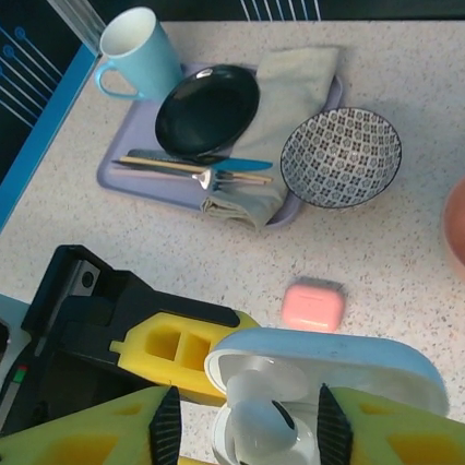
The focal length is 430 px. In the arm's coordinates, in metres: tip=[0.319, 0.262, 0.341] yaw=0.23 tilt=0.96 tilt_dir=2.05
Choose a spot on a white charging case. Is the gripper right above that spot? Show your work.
White charging case: pixel (301, 361)
Going straight down, the gripper lands at: (273, 415)
Gap right in the picture ≈ 0.010 m
Gap up in the picture ≈ 0.012 m
Picture right, in the arm's axes = (cos(yaw), sin(yaw)) = (cos(0.23), sin(0.23)) = (0.974, 0.228)
Picture up, in the arm's axes = (-sin(yaw), cos(yaw)) = (-0.228, 0.974)
Move = gap right × picture right + gap up × picture up = 0.010 × (0.974, 0.228) + 0.012 × (-0.228, 0.974) = (0.007, 0.014) m
New position = tip + move = (0.319, 0.262) + (0.007, 0.014) = (0.326, 0.276) m
Distance to move = √(0.007² + 0.014²) = 0.016 m
Lined up (within 0.02 m)? 0.016 < 0.02, so yes
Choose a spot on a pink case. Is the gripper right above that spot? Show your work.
Pink case: pixel (313, 309)
Going straight down, the gripper lands at: (273, 415)
Gap right in the picture ≈ -0.038 m (measured parallel to the ground, though from here the point appears right of the landing spot)
Gap up in the picture ≈ 0.120 m
Picture right, in the arm's axes = (cos(yaw), sin(yaw)) = (cos(0.23), sin(0.23)) = (0.974, 0.228)
Picture up, in the arm's axes = (-sin(yaw), cos(yaw)) = (-0.228, 0.974)
Move = gap right × picture right + gap up × picture up = -0.038 × (0.974, 0.228) + 0.120 × (-0.228, 0.974) = (-0.064, 0.108) m
New position = tip + move = (0.319, 0.262) + (-0.064, 0.108) = (0.255, 0.370) m
Distance to move = √((-0.064)² + 0.108²) = 0.126 m
Lined up (within 0.02 m)? 0.126 ≥ 0.02, so no
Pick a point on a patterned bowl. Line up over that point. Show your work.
Patterned bowl: pixel (341, 157)
Going straight down, the gripper lands at: (273, 415)
Gap right in the picture ≈ 0.006 m
Gap up in the picture ≈ 0.288 m
Picture right, in the arm's axes = (cos(yaw), sin(yaw)) = (cos(0.23), sin(0.23)) = (0.974, 0.228)
Picture up, in the arm's axes = (-sin(yaw), cos(yaw)) = (-0.228, 0.974)
Move = gap right × picture right + gap up × picture up = 0.006 × (0.974, 0.228) + 0.288 × (-0.228, 0.974) = (-0.060, 0.282) m
New position = tip + move = (0.319, 0.262) + (-0.060, 0.282) = (0.259, 0.544) m
Distance to move = √((-0.060)² + 0.282²) = 0.288 m
Lined up before moving (within 0.02 m)? 0.288 ≥ 0.02, so no
